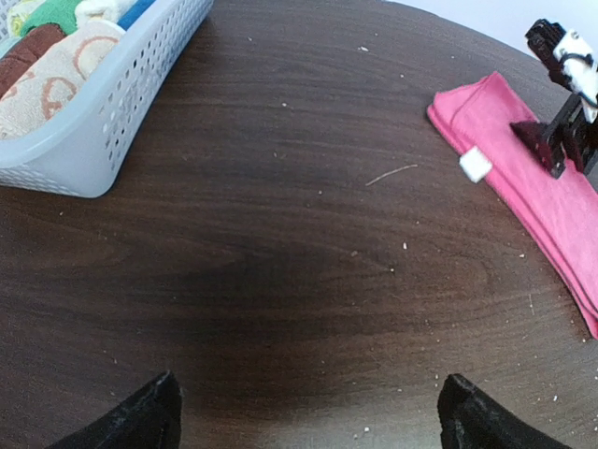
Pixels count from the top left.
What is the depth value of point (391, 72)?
Depth: 30.0 centimeters.

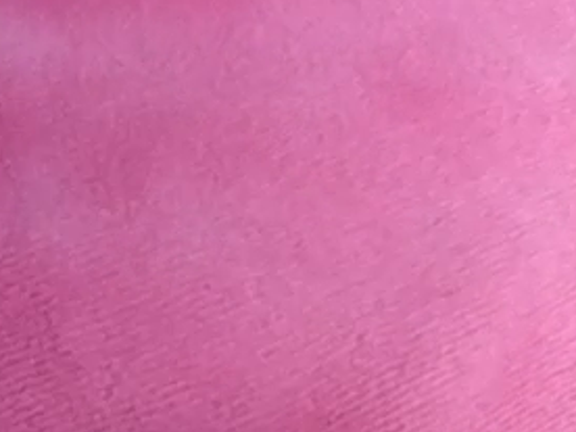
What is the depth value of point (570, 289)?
Depth: 10.5 centimeters.

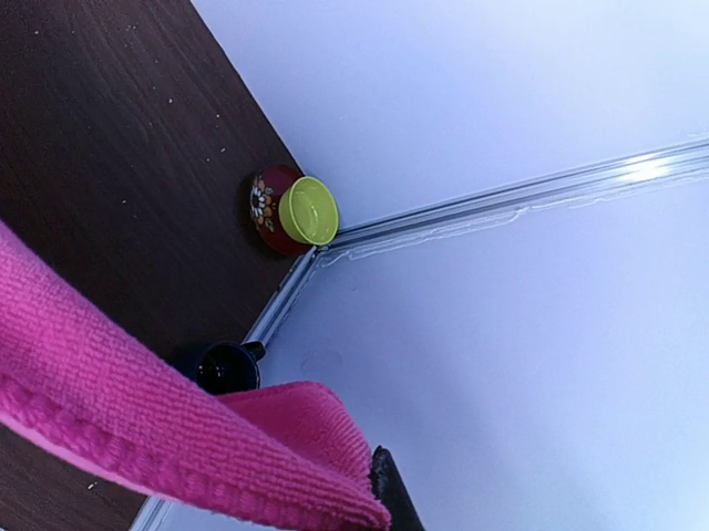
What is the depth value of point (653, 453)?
Depth: 18.9 centimeters.

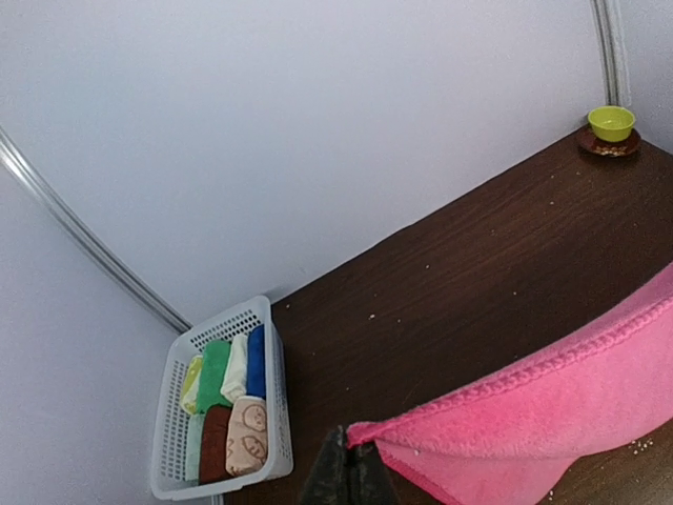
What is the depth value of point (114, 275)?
Depth: 61.7 centimeters.

